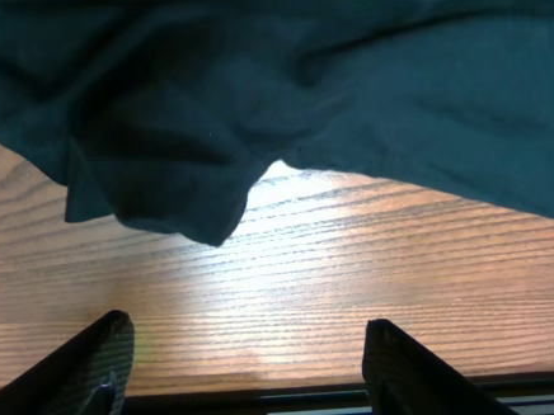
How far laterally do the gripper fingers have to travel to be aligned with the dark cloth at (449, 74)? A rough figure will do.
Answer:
right by 94mm
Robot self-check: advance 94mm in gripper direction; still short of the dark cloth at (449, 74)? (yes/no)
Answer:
yes
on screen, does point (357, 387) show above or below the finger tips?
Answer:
below
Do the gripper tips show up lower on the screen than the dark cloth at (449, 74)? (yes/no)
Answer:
yes
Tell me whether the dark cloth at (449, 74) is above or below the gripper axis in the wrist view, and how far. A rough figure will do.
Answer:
up by 35mm
